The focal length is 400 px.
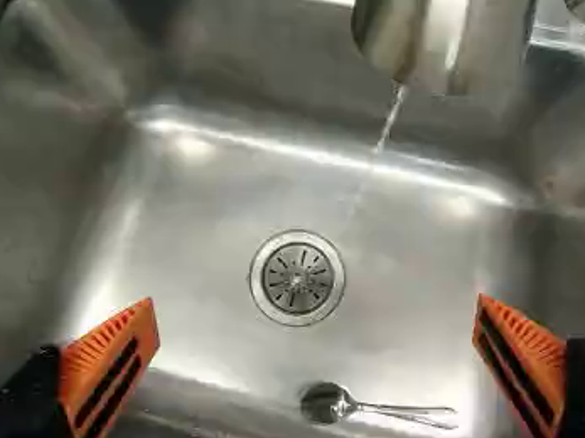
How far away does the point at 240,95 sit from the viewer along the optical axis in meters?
0.465

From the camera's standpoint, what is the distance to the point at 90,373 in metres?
0.133

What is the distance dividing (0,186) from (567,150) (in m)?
0.521

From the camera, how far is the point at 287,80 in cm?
42.1

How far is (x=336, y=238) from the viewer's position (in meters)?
0.483

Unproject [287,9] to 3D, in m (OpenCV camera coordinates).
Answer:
(-0.004, -0.177, 0.337)

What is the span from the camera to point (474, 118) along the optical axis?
1.328 feet

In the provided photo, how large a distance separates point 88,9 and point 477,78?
38.4cm

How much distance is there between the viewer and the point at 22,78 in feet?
1.176

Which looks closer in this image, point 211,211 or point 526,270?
point 526,270

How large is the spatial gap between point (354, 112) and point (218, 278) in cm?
24.8

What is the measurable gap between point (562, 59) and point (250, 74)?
0.288 m

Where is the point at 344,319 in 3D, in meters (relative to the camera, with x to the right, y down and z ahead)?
(0.061, 0.116, 0.462)

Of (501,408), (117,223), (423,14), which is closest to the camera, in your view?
(423,14)

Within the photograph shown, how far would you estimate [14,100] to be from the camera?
35.7 cm

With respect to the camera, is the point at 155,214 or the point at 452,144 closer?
the point at 452,144

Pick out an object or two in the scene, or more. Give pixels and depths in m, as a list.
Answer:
- stainless steel sink [12,216]: 0.378 m

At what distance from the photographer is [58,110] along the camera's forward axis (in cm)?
40.8
